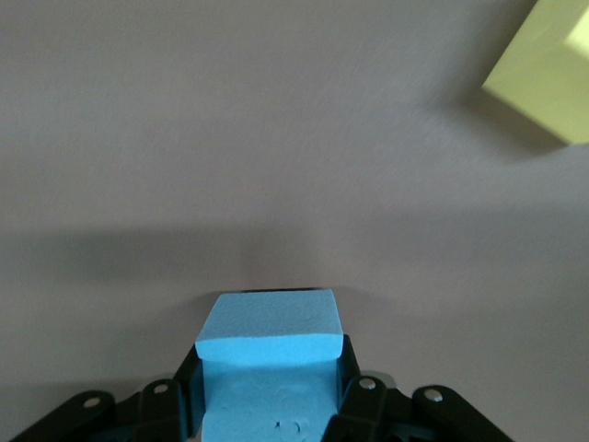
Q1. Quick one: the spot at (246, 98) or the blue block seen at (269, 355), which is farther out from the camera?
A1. That's the spot at (246, 98).

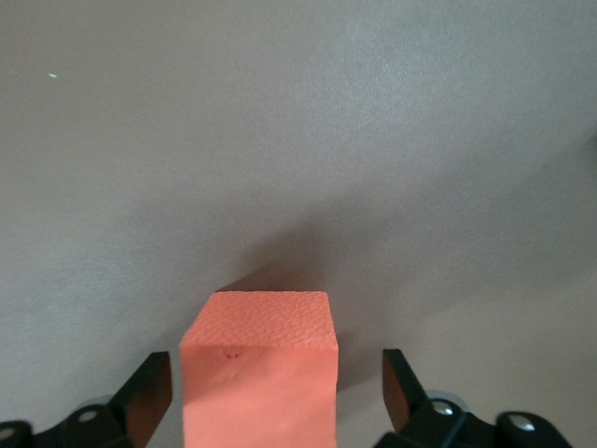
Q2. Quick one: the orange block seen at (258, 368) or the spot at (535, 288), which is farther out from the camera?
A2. That's the spot at (535, 288).

